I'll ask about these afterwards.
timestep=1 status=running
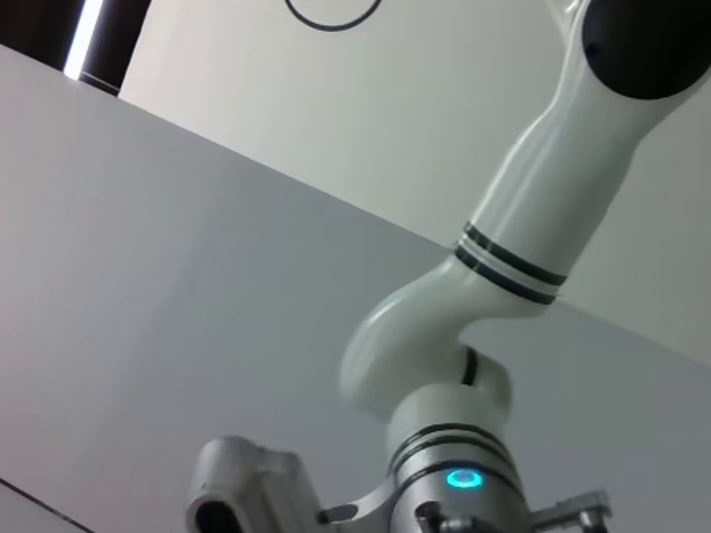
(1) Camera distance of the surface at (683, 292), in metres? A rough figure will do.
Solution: About 1.6 meters
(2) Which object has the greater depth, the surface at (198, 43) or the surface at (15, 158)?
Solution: The surface at (198, 43)
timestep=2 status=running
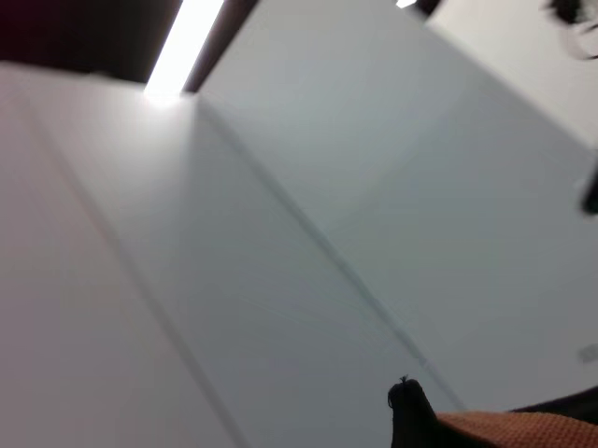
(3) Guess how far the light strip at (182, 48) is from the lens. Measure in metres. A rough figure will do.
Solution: About 0.9 meters
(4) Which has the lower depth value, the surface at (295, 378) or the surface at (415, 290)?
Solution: The surface at (295, 378)
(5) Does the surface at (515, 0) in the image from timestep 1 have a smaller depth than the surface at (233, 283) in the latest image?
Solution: No
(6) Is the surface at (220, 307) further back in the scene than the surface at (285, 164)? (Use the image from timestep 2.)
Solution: No
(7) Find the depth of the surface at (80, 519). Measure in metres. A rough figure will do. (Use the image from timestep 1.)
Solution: About 0.9 meters
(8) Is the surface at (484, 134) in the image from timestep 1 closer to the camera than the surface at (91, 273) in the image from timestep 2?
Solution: No
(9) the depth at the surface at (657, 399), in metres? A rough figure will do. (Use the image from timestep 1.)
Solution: About 0.8 meters
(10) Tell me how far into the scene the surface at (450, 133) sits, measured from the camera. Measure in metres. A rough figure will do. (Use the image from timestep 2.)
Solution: About 0.9 meters
